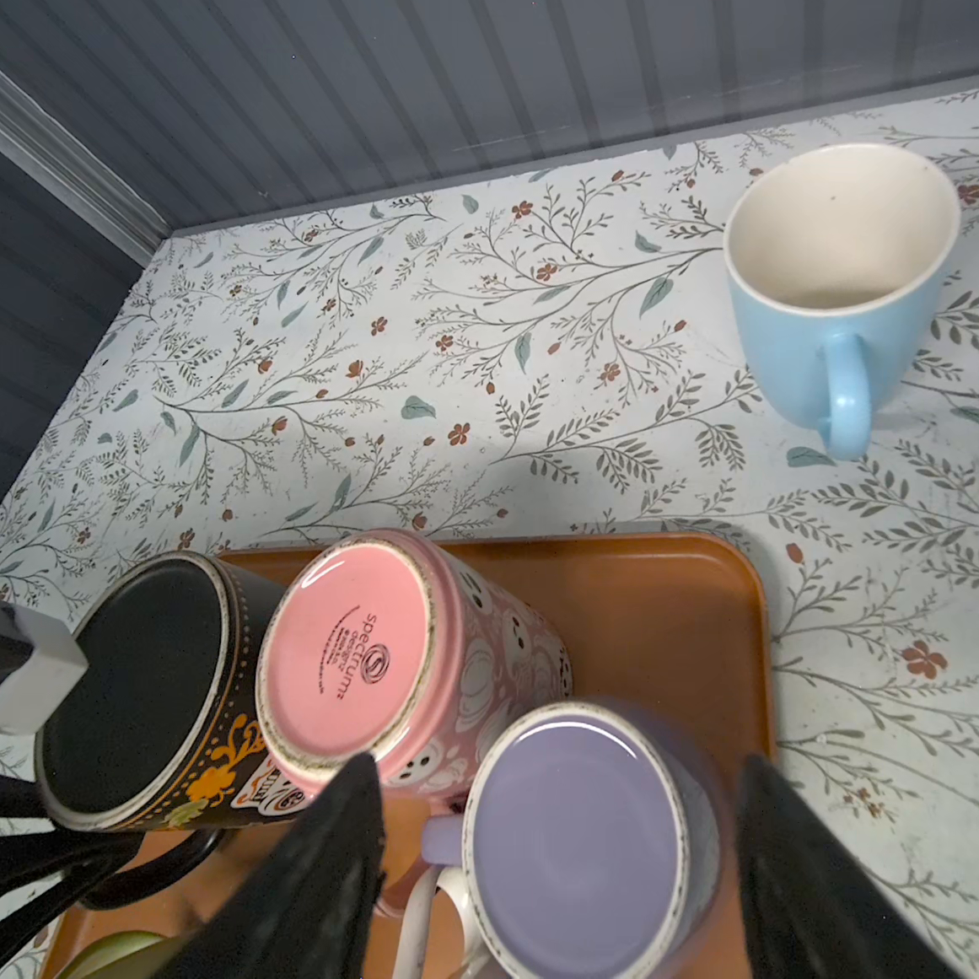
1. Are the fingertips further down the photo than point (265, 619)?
yes
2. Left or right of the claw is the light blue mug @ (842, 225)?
right
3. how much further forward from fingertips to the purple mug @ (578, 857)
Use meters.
0.041 m
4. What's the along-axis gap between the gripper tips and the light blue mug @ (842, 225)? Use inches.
8.3 in
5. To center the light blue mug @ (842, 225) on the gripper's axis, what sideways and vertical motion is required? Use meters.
right by 0.133 m; up by 0.061 m
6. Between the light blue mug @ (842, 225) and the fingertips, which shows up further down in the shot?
the fingertips
